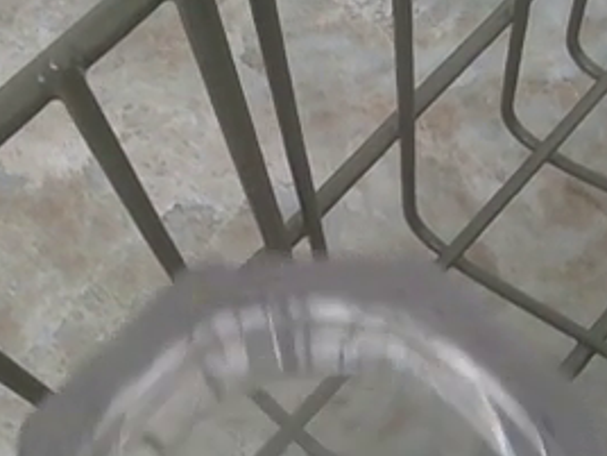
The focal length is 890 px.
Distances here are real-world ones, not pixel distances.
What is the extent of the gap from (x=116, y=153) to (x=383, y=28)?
202 mm

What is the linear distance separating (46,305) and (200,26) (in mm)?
177

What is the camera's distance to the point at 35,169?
0.289 m

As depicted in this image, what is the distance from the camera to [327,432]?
23.8cm

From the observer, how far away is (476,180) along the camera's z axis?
0.887 feet

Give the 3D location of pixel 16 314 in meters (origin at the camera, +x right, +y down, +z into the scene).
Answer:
(-0.085, 0.026, 0.266)

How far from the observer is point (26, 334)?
26.3 centimetres

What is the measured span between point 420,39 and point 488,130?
4.2 cm

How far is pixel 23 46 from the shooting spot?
0.314 m

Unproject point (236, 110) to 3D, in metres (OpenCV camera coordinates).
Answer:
(-0.009, -0.017, 0.126)

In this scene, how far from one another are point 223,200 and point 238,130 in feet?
0.484

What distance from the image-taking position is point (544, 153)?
23.0cm

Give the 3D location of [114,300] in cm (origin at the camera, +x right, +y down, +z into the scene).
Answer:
(-5.6, 2.2, 26.5)

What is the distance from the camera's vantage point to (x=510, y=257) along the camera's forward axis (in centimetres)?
25.8

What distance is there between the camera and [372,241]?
10.42 inches

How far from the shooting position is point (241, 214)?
0.273 metres

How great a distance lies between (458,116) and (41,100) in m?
0.200
